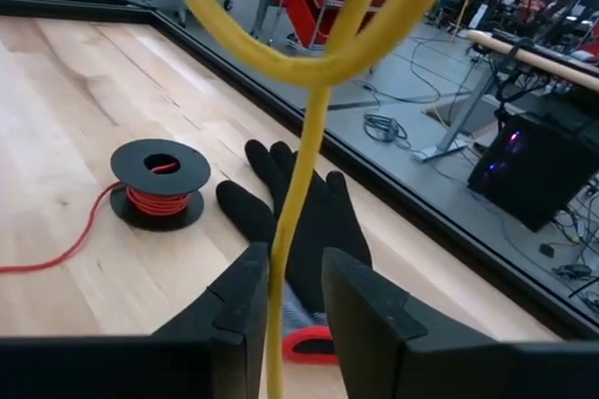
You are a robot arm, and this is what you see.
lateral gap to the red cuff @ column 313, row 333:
1.6 centimetres to the right
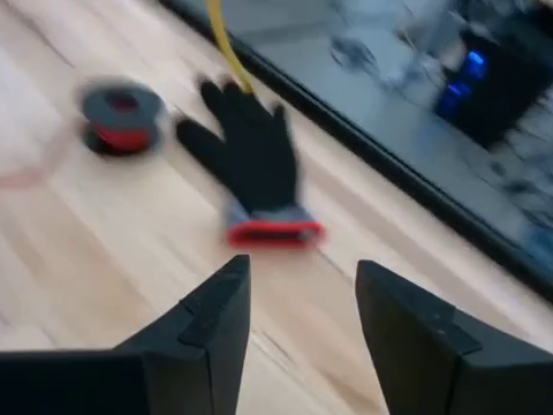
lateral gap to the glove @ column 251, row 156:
2.9 centimetres to the left
